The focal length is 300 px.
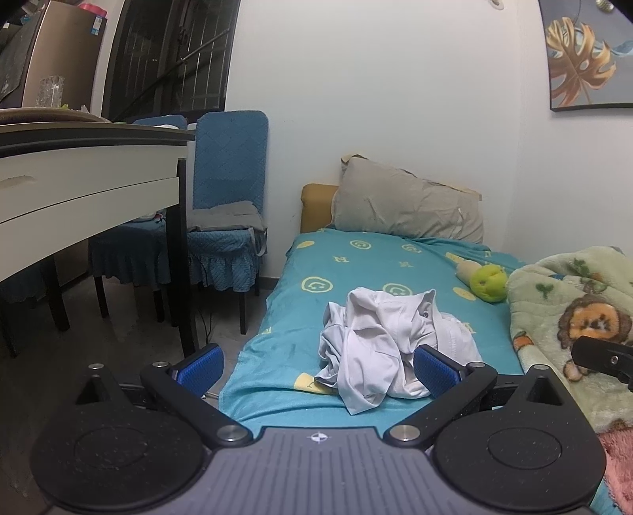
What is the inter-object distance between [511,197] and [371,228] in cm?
86.3

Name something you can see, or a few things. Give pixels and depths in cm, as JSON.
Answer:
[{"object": "crumpled white garment", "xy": [379, 341], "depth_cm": 44.7}, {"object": "grey pillow", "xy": [407, 205], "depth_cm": 118.9}, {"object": "white table", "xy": [78, 182], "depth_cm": 34.5}, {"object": "green plush toy", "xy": [488, 283], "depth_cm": 74.3}, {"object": "teal bed sheet", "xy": [317, 262], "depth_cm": 92.6}]

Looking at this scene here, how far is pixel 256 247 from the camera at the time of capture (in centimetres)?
114.5

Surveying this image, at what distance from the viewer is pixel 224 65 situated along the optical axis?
117.8cm

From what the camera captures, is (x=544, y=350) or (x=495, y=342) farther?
(x=495, y=342)

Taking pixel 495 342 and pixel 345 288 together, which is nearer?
pixel 495 342

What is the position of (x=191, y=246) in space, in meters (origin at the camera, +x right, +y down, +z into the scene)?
(-0.483, -0.103, 1.044)

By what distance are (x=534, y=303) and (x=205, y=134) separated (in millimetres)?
1479

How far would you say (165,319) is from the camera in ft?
4.057

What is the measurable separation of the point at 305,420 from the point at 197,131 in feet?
4.584

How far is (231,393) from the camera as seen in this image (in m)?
0.425

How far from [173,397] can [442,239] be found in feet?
4.127

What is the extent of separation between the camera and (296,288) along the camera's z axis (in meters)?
0.756

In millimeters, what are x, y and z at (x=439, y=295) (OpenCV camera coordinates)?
(335, 60, 771)

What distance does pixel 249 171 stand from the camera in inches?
52.77

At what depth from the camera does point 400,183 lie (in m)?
1.210

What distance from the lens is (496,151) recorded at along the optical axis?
1.251 metres

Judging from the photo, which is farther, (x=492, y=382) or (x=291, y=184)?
(x=291, y=184)
